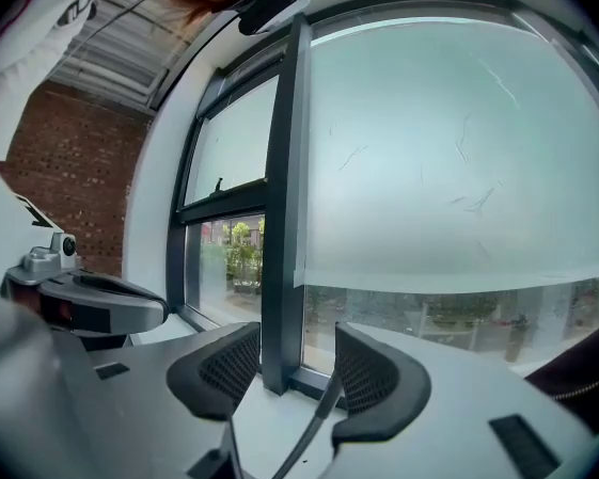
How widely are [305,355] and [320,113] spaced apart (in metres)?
0.913

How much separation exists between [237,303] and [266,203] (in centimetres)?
47.7

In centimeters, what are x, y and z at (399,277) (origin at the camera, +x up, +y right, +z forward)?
(-10.0, 26.2, 37.1)

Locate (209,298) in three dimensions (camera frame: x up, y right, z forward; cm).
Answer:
(-32.5, -50.0, 79.4)

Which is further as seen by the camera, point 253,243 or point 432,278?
point 253,243

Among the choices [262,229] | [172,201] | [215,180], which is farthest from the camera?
[172,201]

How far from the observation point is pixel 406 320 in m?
0.360

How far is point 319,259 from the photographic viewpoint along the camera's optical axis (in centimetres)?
49.5

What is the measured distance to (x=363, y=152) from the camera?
1.454ft

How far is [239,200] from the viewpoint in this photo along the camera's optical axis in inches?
23.59

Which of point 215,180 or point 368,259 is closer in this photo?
point 368,259

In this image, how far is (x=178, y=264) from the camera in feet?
3.053

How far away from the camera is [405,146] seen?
37.8 cm

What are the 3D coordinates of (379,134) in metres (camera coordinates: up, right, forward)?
(0.328, 0.248, 0.418)

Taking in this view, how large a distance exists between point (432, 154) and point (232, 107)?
1101mm

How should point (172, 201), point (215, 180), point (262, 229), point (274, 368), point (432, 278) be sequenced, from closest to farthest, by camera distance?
1. point (432, 278)
2. point (274, 368)
3. point (262, 229)
4. point (215, 180)
5. point (172, 201)

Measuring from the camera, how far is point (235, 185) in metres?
0.659

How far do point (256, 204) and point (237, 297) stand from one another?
422mm

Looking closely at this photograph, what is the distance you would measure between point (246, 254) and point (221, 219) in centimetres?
24.3

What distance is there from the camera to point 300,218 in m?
0.508

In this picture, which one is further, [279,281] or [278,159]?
[278,159]

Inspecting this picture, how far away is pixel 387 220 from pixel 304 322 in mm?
417

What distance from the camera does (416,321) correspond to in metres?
0.345
